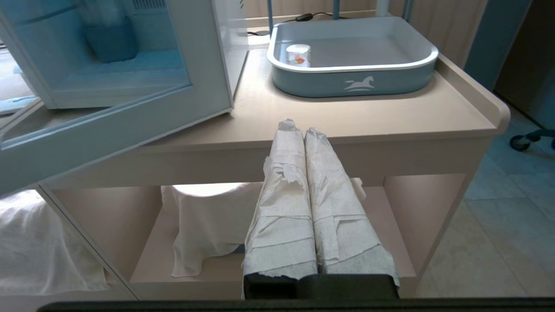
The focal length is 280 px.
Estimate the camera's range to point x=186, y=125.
49.4 centimetres

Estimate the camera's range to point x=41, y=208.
76.9 centimetres

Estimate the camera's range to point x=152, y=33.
66.3 centimetres

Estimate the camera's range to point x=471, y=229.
131.2 centimetres

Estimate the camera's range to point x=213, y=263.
82.9 centimetres

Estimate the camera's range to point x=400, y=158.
48.6 centimetres

